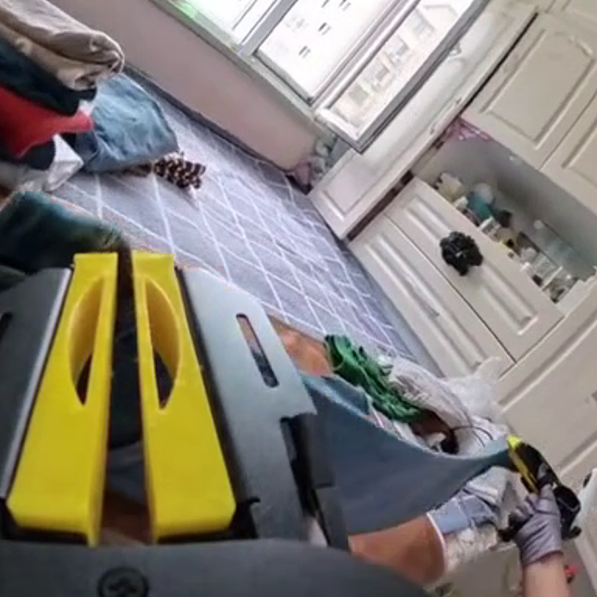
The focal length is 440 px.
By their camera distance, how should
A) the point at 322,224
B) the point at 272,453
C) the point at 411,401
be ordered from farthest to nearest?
the point at 322,224 > the point at 411,401 > the point at 272,453

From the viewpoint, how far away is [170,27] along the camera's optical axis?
7.650 ft

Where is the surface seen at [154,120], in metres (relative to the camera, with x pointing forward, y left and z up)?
(1.238, 0.421, 0.556)

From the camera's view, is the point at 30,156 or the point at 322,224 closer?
the point at 30,156

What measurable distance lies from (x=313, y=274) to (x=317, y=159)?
157.6cm

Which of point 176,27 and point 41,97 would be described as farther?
point 176,27

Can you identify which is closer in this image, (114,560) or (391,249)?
(114,560)

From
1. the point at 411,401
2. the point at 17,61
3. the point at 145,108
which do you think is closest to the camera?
the point at 17,61

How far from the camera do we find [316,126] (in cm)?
329.7

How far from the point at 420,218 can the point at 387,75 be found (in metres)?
1.24

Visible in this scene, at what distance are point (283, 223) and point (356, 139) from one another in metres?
0.98

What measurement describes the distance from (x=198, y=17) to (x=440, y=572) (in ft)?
9.94

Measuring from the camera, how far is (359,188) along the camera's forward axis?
3008mm

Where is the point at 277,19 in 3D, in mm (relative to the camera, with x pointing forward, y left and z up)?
(2890, 17, 2027)

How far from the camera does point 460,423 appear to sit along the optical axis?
5.850 feet

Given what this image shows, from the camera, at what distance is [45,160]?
711 mm

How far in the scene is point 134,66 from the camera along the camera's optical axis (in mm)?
2376

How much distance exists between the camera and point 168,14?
2.28 m

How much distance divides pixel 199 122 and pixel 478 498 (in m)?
2.68

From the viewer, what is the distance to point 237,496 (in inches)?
2.76

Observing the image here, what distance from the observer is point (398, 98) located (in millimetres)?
2904

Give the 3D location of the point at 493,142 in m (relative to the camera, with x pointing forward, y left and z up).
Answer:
(2.526, -1.231, 0.870)

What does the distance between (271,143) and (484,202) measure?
1582 mm
